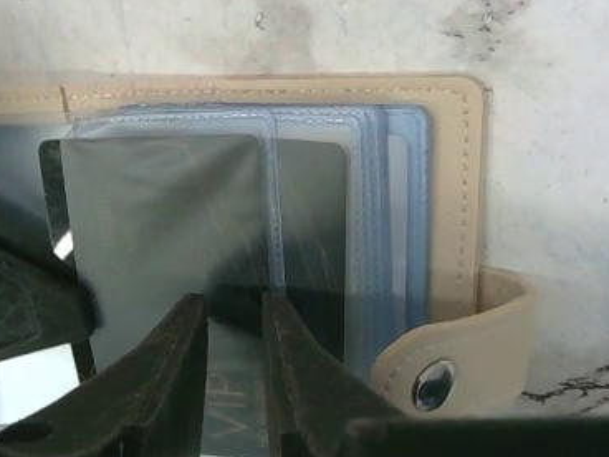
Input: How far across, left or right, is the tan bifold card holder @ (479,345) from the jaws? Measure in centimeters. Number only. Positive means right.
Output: 4.9
